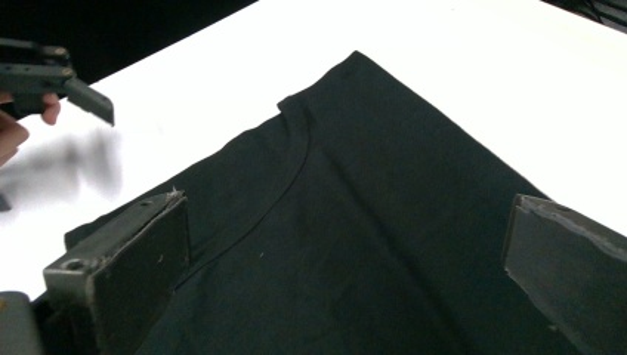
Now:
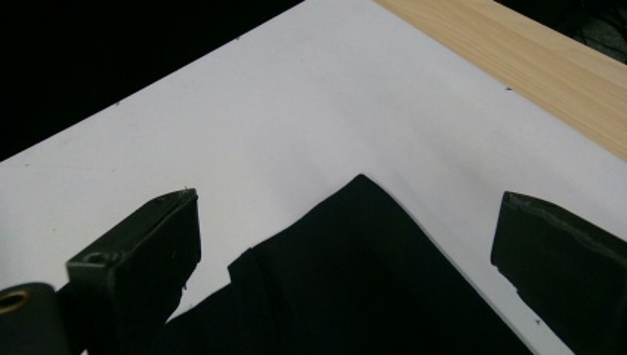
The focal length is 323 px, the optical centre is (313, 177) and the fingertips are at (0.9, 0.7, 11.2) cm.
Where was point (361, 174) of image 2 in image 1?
[356, 51]
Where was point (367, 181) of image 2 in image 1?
[363, 57]
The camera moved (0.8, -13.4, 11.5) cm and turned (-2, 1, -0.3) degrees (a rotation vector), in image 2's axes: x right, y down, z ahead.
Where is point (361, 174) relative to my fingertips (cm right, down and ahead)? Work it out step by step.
Same point in image 1: (356, 51)
Lens distortion: small
With the camera's turn undone = (356, 51) rotated by (2, -1, 0.3) degrees = (352, 38)
Parallax in y = 38 − 174 = -136 px
Pixels from centre = 38 − 177 = -139 px
Depth = (focal length × move down − pixels from centre × move ahead) ÷ parallax = (323 × (-13.4) − (-139) × 11.5) ÷ (-136) = (-4328.2 − (-1598.5)) ÷ (-136) = -2729.7 ÷ (-136) = 20.1 cm
Right of the camera = (x − centre x) × depth ÷ focal length = (361 − 313) × 20.1 ÷ 323 = 3.0 cm
Down from the camera = (y − centre y) × depth ÷ focal length = (174 − 177) × 20.1 ÷ 323 = -0.2 cm
From the fingertips = (right, down, depth) − fingertips = (3.0, -0.2, 20.1) − (0.9, 0.7, 11.2) = (2.1, -0.9, 8.9) cm
Is that point where the fingertips would close? no
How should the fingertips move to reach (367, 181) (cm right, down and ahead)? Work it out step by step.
Same point in image 1: (363, 57)
Lens distortion: small
With the camera's turn undone = (363, 57) rotated by (2, -1, 0.3) degrees = (359, 45)
Parallax in y = 45 − 181 = -136 px
Pixels from centre = 45 − 177 = -132 px
Depth = (focal length × move down − pixels from centre × move ahead) ÷ parallax = (323 × (-13.4) − (-132) × 11.5) ÷ (-136) = (-4328.2 − (-1518)) ÷ (-136) = -2810.2 ÷ (-136) = 20.7 cm
Right of the camera = (x − centre x) × depth ÷ focal length = (367 − 313) × 20.7 ÷ 323 = 3.5 cm
Down from the camera = (y − centre y) × depth ÷ focal length = (181 − 177) × 20.7 ÷ 323 = 0.3 cm
From the fingertips = (right, down, depth) − fingertips = (3.5, 0.3, 20.7) − (0.9, 0.7, 11.2) = (2.6, -0.4, 9.5) cm
Is that point where the fingertips would close? no
